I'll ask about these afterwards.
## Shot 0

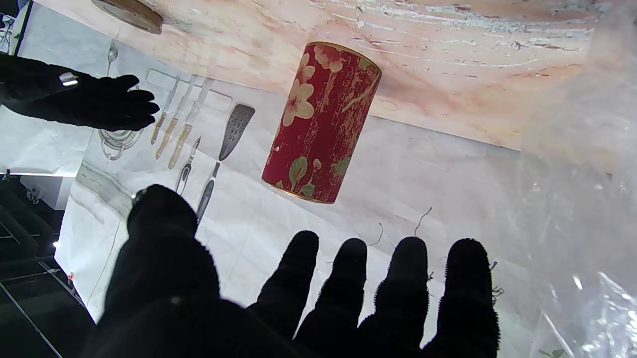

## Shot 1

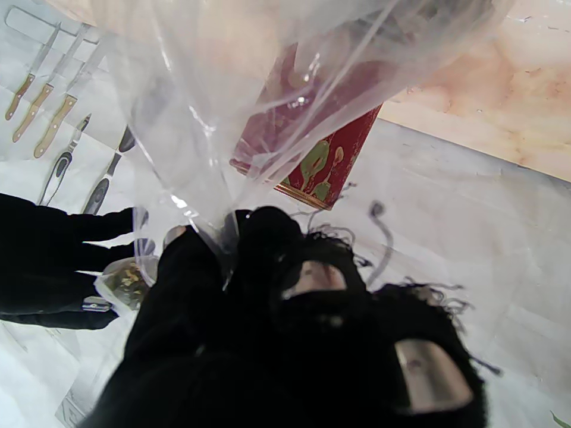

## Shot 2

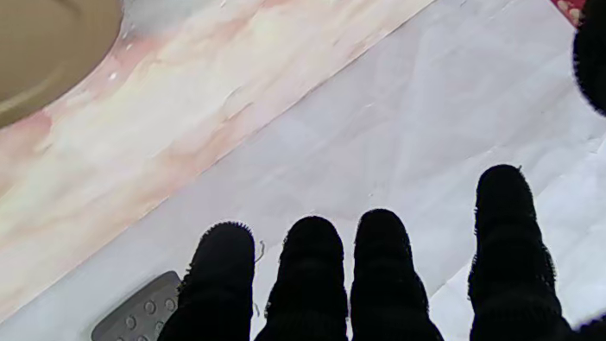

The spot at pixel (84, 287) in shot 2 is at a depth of 478 mm.
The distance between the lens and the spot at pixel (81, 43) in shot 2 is 168 mm.
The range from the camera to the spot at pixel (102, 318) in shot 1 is 232 mm.
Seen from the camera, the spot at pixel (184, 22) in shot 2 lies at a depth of 235 mm.
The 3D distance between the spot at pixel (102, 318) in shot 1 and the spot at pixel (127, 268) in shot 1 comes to 54 mm.
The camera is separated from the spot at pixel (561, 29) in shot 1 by 216 mm.
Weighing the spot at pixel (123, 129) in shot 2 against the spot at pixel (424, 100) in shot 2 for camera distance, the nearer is the spot at pixel (123, 129) in shot 2.
